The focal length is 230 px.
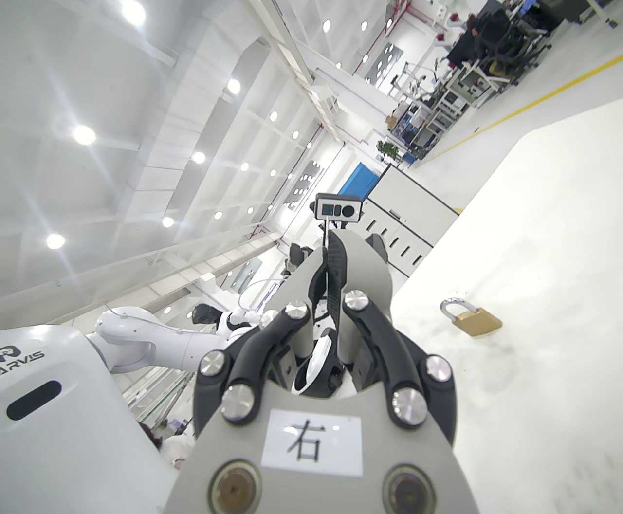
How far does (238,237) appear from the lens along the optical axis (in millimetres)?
6061

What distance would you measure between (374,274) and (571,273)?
0.254 m

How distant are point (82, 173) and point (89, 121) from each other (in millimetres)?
625

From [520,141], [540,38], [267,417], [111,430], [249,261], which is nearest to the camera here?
[267,417]

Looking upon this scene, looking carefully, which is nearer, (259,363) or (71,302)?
(259,363)

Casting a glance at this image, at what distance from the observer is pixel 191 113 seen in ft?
10.145

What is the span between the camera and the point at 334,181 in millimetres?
5879

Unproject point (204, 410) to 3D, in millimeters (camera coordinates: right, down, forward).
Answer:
(-31, 46, 61)

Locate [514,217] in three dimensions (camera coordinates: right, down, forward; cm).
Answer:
(30.9, -4.2, 35.2)

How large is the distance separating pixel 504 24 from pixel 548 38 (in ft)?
2.651

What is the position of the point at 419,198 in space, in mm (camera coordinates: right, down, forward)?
(944, -416, 2106)

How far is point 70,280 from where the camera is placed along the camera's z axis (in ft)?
10.218

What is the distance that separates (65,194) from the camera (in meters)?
2.534

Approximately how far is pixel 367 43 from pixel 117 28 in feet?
16.654

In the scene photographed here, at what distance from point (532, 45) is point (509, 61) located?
1.712ft

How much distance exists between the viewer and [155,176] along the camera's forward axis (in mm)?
3258

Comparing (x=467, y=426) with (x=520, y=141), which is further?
(x=520, y=141)

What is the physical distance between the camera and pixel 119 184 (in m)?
3.011

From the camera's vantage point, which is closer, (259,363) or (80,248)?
(259,363)

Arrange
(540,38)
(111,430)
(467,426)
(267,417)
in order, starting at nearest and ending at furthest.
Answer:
(267,417), (467,426), (111,430), (540,38)

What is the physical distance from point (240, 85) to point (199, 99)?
2.690 ft

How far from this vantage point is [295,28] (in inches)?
138.54

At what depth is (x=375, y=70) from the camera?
5.504 m
